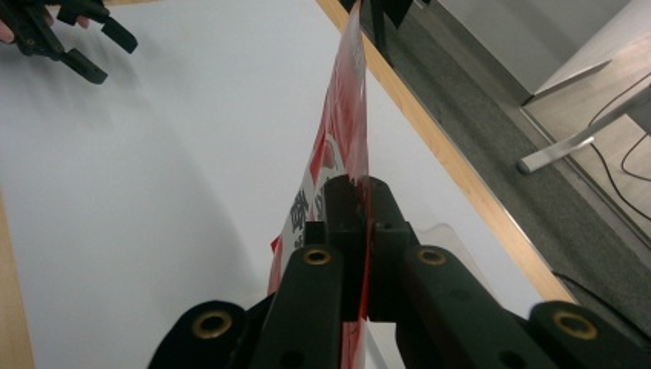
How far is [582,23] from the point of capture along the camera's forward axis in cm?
133.4

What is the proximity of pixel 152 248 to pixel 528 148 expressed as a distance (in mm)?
1638

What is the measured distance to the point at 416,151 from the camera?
494 millimetres

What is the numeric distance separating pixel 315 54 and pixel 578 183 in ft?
4.99

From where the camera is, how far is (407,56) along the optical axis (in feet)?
5.31

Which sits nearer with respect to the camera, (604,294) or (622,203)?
(604,294)

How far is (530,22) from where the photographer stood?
1.48 m

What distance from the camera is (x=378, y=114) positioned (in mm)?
509

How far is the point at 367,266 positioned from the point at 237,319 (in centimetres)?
3.4

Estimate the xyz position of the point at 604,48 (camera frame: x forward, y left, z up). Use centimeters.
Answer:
(159.9, -134.6, 65.3)

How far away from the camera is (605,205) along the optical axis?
58.12 inches

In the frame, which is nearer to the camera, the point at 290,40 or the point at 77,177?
the point at 77,177

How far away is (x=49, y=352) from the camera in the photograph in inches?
11.52

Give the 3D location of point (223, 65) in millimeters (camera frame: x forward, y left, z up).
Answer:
(484, 148, 172)

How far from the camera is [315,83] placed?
509 mm

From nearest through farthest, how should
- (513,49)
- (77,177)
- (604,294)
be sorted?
(77,177)
(604,294)
(513,49)

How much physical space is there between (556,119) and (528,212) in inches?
24.62

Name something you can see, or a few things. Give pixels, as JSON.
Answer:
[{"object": "bag", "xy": [343, 137]}]
